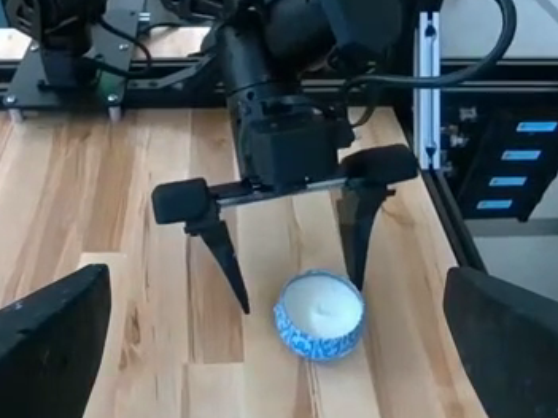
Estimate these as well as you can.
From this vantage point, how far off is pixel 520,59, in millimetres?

656 mm

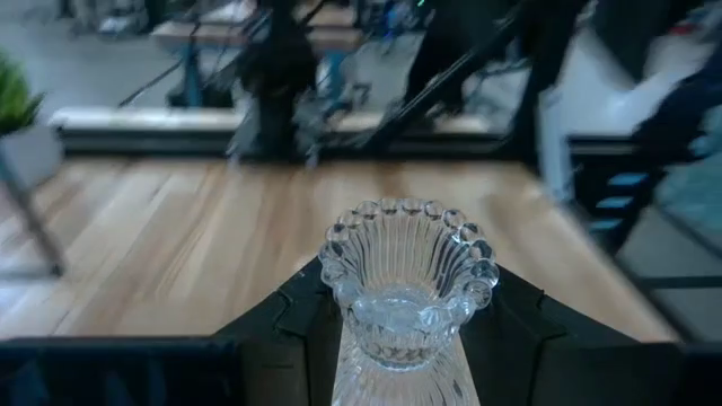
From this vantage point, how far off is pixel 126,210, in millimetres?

408 mm

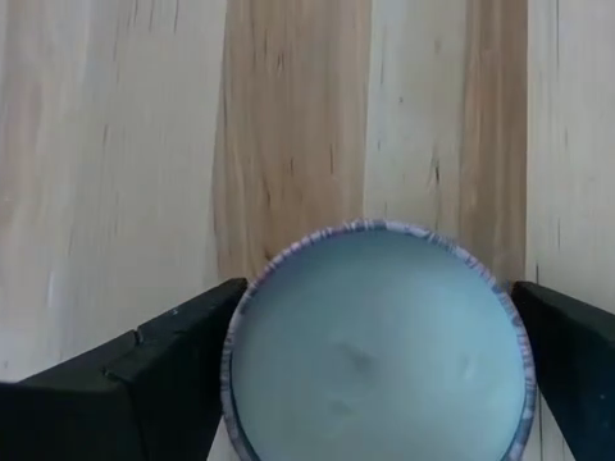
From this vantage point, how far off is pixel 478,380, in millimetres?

78 mm

